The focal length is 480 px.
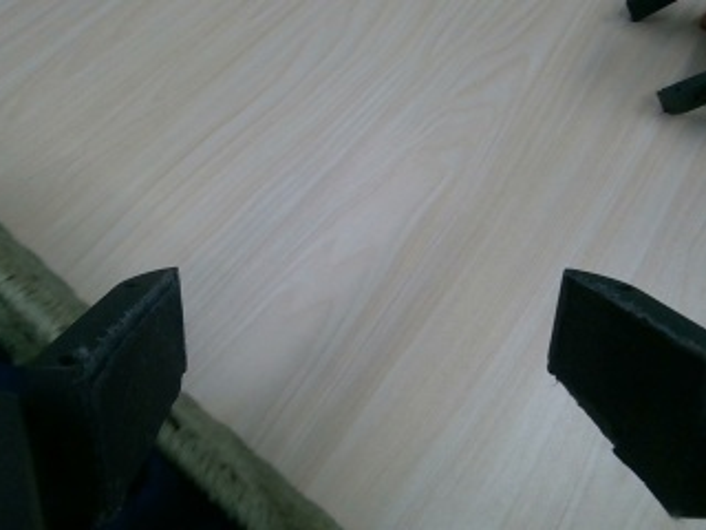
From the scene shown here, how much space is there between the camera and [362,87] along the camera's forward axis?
0.335 meters

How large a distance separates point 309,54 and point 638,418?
1.085 ft

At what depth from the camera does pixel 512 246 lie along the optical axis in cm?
28.9

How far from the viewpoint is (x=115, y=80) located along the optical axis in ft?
1.078

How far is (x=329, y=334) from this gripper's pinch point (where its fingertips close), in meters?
0.149

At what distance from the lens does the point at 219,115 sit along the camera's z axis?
0.318m

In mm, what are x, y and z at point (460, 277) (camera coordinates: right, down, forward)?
(61, 7, 279)

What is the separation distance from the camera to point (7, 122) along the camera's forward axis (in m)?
0.310

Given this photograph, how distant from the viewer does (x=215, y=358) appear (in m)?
0.251

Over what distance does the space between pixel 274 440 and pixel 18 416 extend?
0.191 m

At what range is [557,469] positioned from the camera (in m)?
0.239

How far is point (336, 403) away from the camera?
245mm

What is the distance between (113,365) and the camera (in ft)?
0.218

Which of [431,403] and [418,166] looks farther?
[418,166]

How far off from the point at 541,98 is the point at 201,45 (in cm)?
24.7

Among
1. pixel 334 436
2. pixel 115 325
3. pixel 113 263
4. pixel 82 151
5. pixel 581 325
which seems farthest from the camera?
pixel 82 151

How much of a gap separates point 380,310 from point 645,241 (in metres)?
0.167

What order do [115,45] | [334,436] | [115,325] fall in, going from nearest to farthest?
[115,325] < [334,436] < [115,45]

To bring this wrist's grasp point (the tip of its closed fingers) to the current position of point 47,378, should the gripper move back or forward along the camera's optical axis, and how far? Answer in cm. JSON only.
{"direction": "back", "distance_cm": 5.4}

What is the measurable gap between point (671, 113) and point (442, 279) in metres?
0.207

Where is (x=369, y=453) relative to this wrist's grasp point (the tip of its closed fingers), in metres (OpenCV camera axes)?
(0.005, 0.086, 0.123)

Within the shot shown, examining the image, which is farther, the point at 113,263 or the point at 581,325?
the point at 113,263

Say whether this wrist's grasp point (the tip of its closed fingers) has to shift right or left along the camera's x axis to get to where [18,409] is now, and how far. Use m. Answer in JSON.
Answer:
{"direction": "left", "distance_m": 0.047}

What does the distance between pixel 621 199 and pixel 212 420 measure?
0.275m

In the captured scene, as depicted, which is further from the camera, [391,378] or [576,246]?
[576,246]

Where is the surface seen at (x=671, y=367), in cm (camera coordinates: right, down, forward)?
(4.7, 1.5, 7.2)

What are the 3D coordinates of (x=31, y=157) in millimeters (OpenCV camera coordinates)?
(-209, -70, 299)
